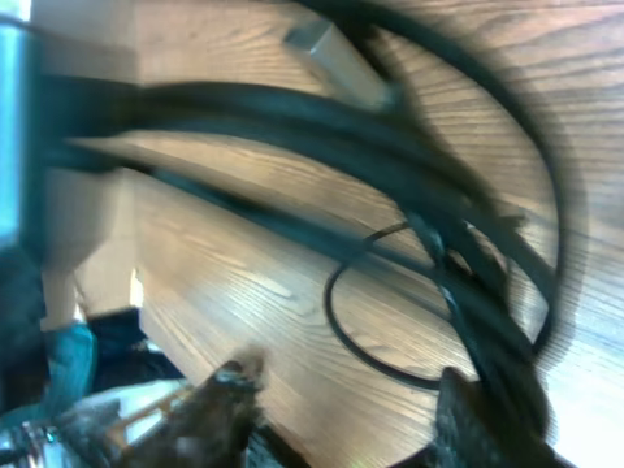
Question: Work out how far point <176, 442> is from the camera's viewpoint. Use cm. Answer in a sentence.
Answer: From the viewpoint of this photo, point <176, 442> is 6.3 cm away.

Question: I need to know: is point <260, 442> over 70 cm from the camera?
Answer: no

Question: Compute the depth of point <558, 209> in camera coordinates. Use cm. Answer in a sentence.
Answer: In this image, the depth of point <558, 209> is roughly 26.0 cm.

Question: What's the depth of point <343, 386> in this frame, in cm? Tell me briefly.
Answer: The distance from the camera to point <343, 386> is 44.1 cm.

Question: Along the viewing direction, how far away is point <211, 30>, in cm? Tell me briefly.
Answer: Point <211, 30> sits 52.7 cm from the camera.

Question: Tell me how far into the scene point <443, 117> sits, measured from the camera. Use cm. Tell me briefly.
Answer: Judging by eye, point <443, 117> is 31.1 cm from the camera.

